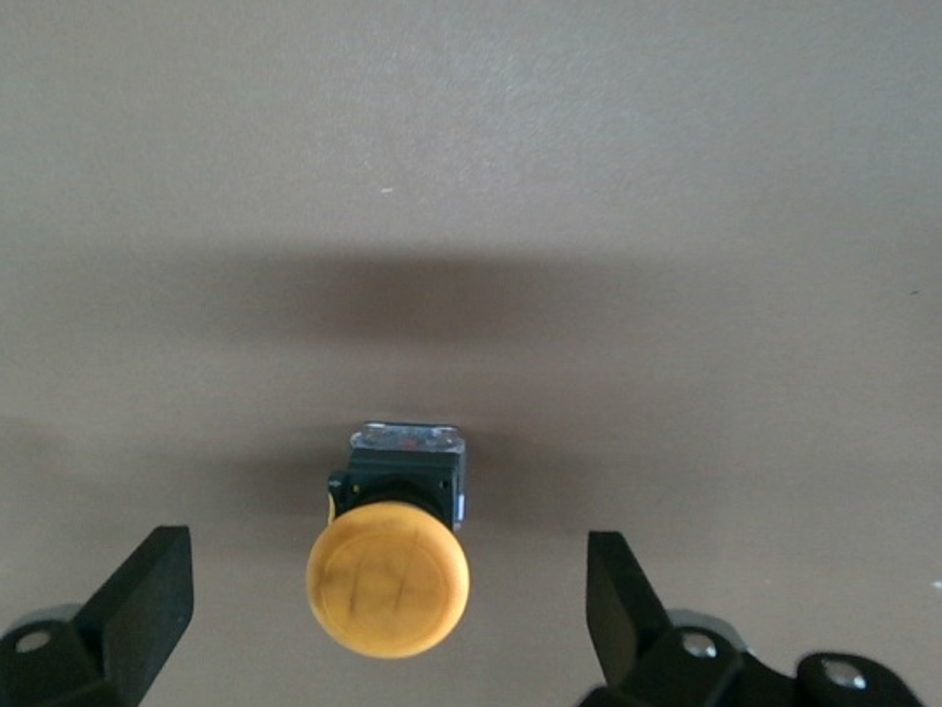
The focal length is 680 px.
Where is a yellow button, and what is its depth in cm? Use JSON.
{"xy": [388, 566], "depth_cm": 15.5}
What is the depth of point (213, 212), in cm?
22.2
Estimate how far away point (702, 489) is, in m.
0.232
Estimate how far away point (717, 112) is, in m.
0.215
